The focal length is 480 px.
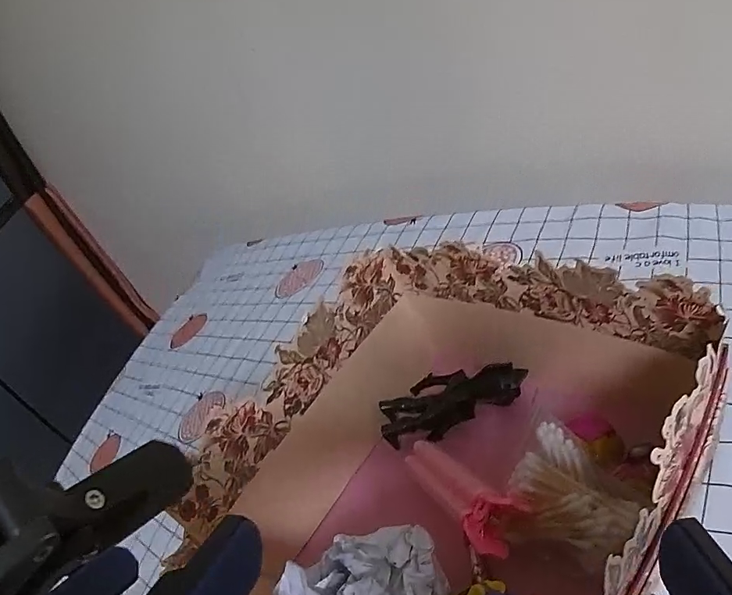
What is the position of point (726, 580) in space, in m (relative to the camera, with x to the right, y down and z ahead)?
(0.061, 0.048, 0.054)

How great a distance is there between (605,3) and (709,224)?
233 millimetres

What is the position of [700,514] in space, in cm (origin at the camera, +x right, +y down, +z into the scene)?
(19.1, 12.3, 20.6)

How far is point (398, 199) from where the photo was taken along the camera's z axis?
0.631 m

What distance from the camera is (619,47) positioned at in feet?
1.193

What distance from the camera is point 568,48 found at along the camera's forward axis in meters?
0.398

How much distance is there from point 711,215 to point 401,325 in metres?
0.317

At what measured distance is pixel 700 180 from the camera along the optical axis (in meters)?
0.394

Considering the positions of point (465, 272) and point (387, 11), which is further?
point (387, 11)

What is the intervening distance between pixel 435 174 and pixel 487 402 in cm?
33.9

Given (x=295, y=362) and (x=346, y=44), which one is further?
(x=346, y=44)

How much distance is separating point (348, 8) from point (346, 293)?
0.372m

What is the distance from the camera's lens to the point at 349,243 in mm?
651

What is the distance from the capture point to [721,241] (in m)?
0.340

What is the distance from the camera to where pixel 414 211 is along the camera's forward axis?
0.630m

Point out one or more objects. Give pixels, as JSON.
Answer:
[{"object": "pink clip", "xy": [455, 483]}]

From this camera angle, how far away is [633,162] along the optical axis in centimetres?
43.4
